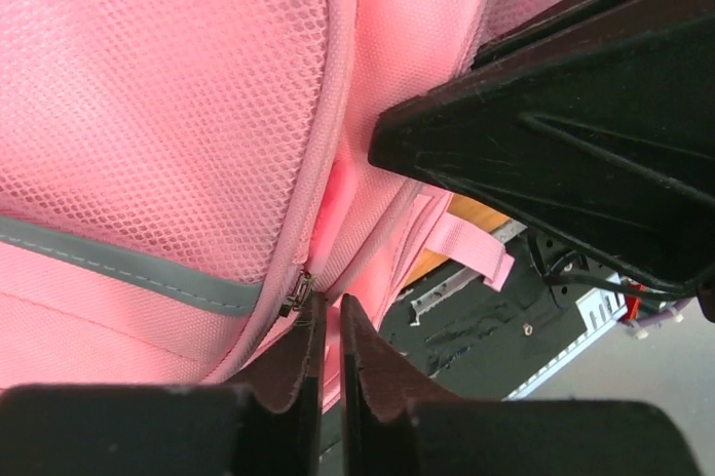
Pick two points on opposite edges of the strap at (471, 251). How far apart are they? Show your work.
Real size ≈ 2.6 cm
Endpoints: (464, 264), (484, 230)
Apparent size = √((484 - 464)² + (264 - 230)²) = 39 px
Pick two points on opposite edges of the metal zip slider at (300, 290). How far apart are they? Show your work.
Real size ≈ 1.4 cm
Endpoints: (286, 316), (310, 274)
Apparent size = √((310 - 286)² + (316 - 274)²) = 48 px
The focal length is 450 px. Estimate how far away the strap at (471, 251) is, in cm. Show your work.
Distance = focal length × real size / apparent size = 450 × 2.6 / 39 = 30.0 cm
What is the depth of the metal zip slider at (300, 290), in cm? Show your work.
Distance = focal length × real size / apparent size = 450 × 1.4 / 48 = 13.1 cm
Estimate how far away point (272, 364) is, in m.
0.087
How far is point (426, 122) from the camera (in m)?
0.100
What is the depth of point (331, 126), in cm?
10.3
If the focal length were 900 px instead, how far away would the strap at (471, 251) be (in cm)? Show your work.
Distance = focal length × real size / apparent size = 900 × 2.6 / 39 = 60.0 cm
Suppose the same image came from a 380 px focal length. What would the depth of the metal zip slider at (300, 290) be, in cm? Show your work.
Distance = focal length × real size / apparent size = 380 × 1.4 / 48 = 11.1 cm
